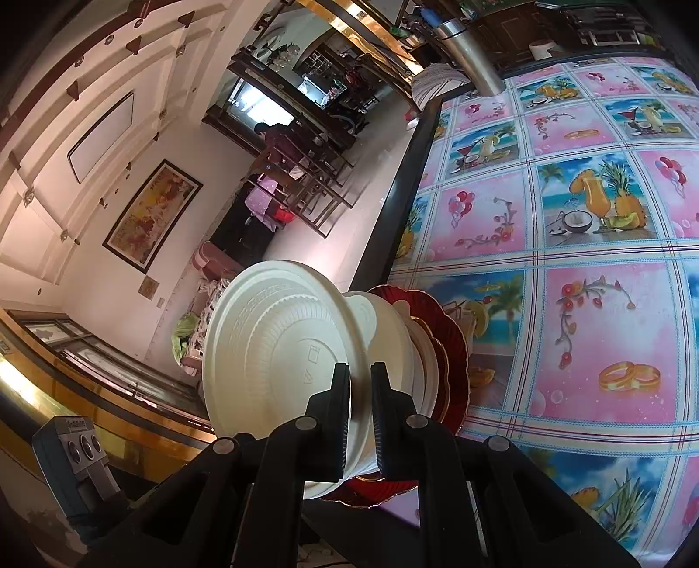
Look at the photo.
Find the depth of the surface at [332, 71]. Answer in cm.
approx. 418.6 cm

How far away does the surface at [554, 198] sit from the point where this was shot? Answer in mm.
approx. 210 mm

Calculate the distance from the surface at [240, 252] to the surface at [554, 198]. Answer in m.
approx. 3.993 m

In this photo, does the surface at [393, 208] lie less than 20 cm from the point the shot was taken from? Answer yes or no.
no

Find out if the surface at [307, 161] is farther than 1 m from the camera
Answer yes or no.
yes

